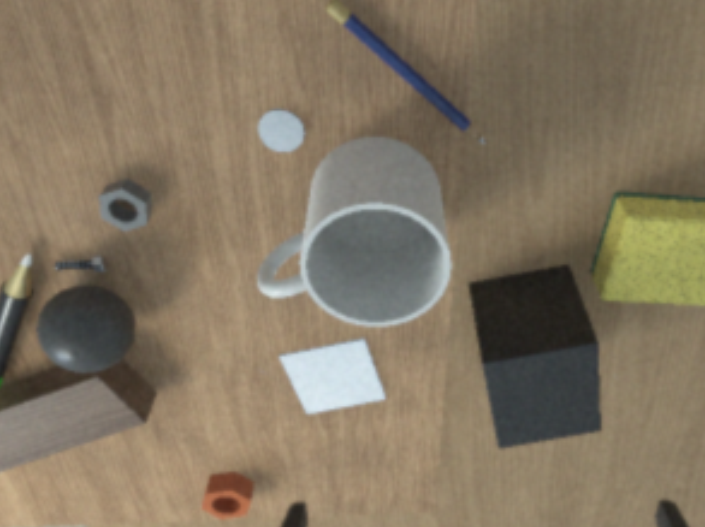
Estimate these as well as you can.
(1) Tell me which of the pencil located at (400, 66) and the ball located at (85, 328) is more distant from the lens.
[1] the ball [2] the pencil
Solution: 1
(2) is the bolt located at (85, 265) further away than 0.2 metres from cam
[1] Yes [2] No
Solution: 1
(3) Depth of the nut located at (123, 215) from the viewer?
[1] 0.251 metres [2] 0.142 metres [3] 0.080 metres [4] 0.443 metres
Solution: 4
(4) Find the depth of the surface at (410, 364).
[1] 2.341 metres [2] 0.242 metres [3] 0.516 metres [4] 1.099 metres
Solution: 3
